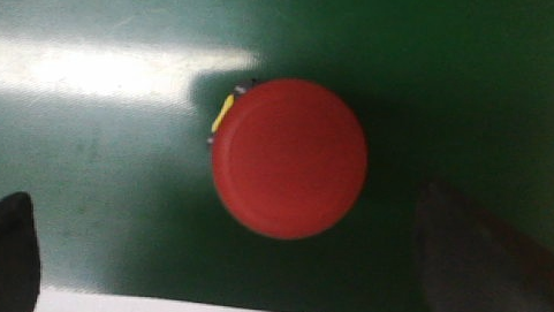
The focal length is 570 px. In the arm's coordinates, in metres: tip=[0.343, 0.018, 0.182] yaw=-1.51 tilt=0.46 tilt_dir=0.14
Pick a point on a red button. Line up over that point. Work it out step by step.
Red button: pixel (289, 153)
Going straight down, the gripper lands at: (239, 213)
Gap right in the picture ≈ 0.014 m
Gap up in the picture ≈ 0.014 m
Picture right, in the arm's axes = (cos(yaw), sin(yaw)) = (cos(-1.51), sin(-1.51)) = (0.061, -0.998)
Picture up, in the arm's axes = (-sin(yaw), cos(yaw)) = (0.998, 0.061)
Move = gap right × picture right + gap up × picture up = 0.014 × (0.061, -0.998) + 0.014 × (0.998, 0.061) = (0.015, -0.013) m
New position = tip + move = (0.343, 0.018) + (0.015, -0.013) = (0.358, 0.005) m
Length of the move = √(0.015² + (-0.013)²) = 0.01985 m
Already lined up (within 0.02 m)? 0.01985 < 0.02, so yes
